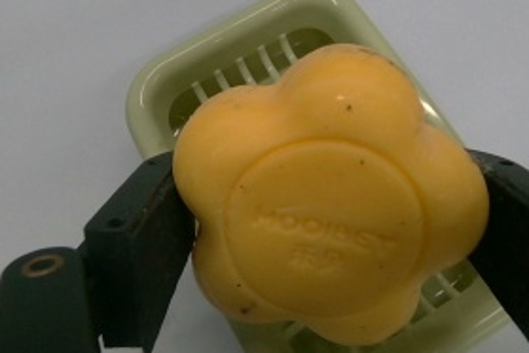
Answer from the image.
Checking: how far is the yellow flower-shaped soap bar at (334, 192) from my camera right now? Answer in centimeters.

about 6.9 centimeters

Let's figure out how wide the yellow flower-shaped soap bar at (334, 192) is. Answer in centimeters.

about 5.3 centimeters

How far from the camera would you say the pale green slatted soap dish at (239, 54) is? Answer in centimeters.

about 14.0 centimeters

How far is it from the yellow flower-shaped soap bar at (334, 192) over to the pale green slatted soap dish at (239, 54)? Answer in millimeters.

about 85 millimeters

